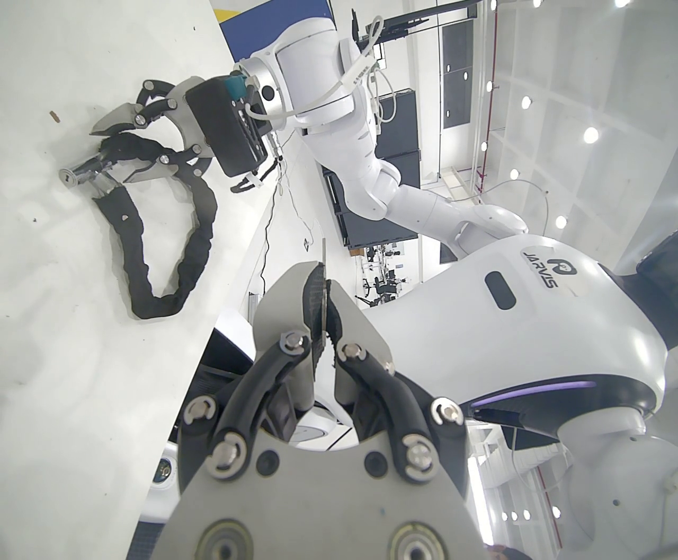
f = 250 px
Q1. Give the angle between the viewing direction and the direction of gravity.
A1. ~79 deg

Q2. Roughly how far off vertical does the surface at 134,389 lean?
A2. ~90 deg

